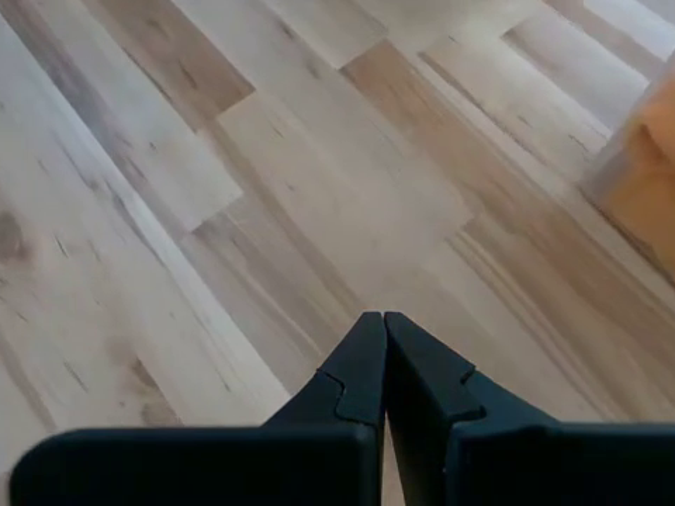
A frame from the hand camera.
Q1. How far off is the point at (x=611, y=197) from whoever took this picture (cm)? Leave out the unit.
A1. 22.7

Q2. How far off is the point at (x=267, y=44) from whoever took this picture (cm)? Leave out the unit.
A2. 27.7

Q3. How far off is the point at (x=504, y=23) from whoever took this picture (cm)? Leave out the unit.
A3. 27.9

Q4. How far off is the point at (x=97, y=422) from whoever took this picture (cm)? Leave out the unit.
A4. 20.4

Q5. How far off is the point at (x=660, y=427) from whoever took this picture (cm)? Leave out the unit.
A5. 3.5

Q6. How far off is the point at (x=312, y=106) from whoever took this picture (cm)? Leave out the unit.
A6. 26.1

